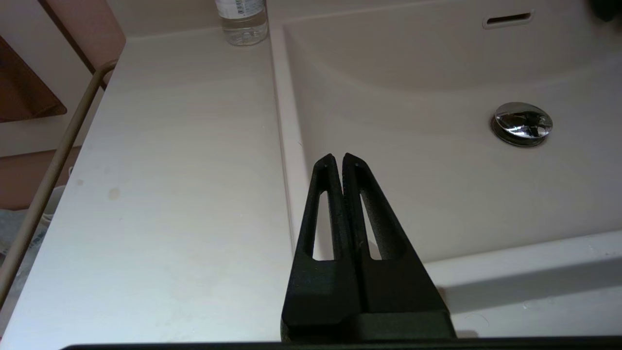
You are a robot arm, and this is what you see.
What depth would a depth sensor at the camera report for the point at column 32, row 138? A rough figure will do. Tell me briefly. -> Roughly 605 mm from the viewpoint.
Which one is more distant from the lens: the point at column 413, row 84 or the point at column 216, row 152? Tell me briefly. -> The point at column 413, row 84 is further.
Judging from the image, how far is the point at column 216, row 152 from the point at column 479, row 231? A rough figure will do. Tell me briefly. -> Somewhere around 288 mm.
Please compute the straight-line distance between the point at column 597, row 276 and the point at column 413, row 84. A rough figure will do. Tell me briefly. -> My estimate is 306 mm.
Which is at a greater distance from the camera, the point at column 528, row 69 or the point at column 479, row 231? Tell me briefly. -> I'd go with the point at column 528, row 69.
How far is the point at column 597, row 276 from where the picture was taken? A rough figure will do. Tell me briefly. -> The camera is 213 mm from the point at column 597, row 276.
